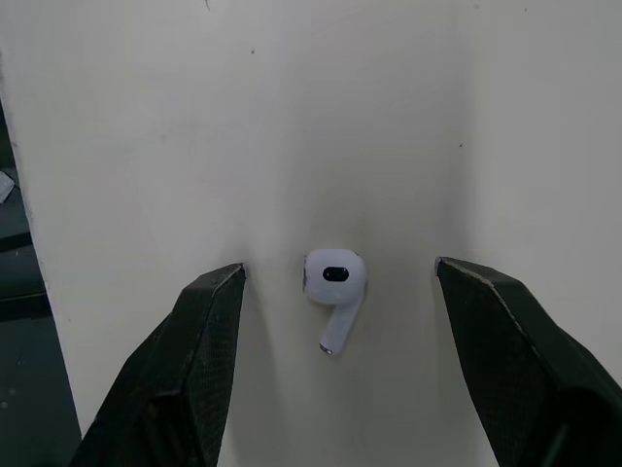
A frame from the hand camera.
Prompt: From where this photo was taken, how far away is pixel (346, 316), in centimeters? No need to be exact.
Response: 11

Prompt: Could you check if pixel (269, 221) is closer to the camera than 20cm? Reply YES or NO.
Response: YES

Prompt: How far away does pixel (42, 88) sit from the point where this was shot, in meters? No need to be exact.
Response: 0.10

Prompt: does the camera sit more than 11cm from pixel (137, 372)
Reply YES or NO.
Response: NO

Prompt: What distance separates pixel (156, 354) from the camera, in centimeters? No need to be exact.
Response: 6

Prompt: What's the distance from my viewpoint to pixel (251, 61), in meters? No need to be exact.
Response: 0.10

